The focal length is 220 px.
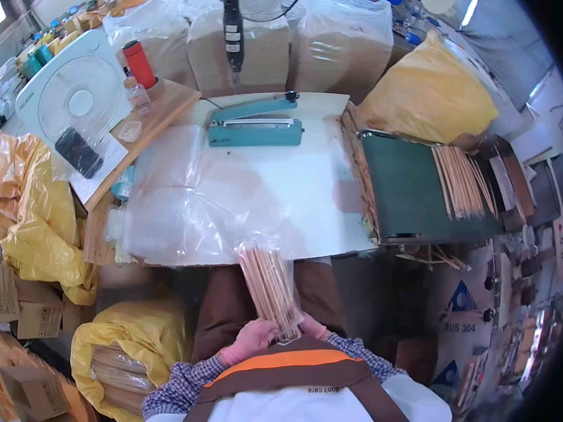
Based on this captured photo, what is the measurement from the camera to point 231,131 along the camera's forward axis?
2.152 ft

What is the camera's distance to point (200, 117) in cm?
67.8

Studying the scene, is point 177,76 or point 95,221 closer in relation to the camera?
point 95,221

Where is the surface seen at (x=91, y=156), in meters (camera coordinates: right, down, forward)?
(-0.521, -0.151, 0.417)

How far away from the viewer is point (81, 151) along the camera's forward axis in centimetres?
38.7

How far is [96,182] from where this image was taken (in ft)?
1.50

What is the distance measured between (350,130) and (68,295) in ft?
4.33

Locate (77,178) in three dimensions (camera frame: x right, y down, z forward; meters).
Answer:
(-0.638, -0.100, 0.452)

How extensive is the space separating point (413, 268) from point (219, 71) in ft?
5.04

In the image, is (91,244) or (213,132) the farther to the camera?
(213,132)

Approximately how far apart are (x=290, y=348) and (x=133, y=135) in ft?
2.19

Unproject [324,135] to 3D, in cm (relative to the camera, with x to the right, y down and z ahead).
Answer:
(16.3, -27.1, 75.0)

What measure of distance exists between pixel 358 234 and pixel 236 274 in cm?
37.1

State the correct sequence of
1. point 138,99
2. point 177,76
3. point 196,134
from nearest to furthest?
1. point 138,99
2. point 196,134
3. point 177,76

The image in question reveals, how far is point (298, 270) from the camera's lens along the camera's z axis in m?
0.60

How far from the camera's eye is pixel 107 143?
0.50m

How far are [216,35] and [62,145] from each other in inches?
30.62

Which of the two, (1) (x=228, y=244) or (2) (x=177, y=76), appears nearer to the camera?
(1) (x=228, y=244)

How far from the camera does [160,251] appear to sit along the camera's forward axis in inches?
21.71

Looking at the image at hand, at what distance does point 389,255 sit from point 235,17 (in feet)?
4.15

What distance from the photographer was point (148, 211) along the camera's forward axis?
0.56m

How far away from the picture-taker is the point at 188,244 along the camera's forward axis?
1.824 ft

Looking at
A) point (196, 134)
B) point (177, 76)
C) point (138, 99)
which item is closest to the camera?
point (138, 99)
